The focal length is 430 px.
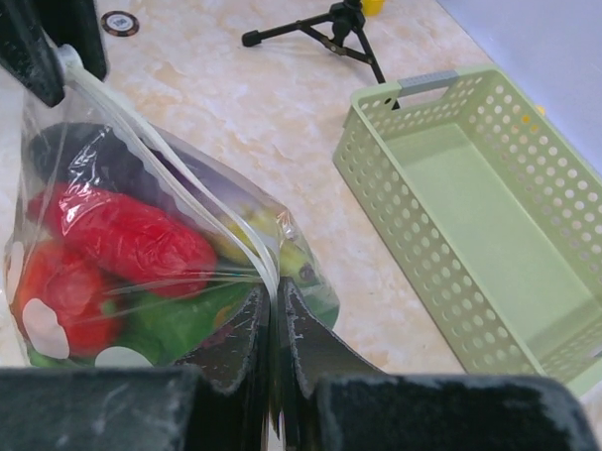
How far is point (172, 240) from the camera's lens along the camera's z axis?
0.494 ft

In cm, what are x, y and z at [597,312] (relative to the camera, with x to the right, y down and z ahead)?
(30.4, 9.0, 44.4)

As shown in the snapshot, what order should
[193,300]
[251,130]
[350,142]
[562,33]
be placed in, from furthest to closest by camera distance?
[562,33] → [251,130] → [350,142] → [193,300]

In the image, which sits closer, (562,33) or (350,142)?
(350,142)

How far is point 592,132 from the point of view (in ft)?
1.93

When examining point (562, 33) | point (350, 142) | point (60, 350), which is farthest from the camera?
point (562, 33)

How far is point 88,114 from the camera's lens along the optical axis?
168mm

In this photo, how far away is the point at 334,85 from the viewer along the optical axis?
0.51 meters

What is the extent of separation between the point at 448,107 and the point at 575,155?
13.8 centimetres

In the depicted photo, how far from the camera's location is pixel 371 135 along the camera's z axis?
378mm

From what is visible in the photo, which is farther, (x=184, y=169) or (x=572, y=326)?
(x=572, y=326)

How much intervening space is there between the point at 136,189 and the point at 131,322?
50mm

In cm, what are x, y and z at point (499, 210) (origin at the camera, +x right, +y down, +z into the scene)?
(22.0, -1.7, 48.2)

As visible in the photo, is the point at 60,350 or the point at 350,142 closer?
the point at 60,350

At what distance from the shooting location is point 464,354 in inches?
14.53

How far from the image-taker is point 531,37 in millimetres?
609

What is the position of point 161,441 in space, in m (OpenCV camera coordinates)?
(-0.010, 0.015, 0.030)

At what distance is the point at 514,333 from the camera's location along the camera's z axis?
31.1cm

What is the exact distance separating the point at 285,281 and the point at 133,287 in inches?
2.39

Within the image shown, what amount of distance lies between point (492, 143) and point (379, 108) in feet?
0.56

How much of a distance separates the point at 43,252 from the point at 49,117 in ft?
0.19

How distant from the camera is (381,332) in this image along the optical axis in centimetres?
37.3

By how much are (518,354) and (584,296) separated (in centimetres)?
20.0
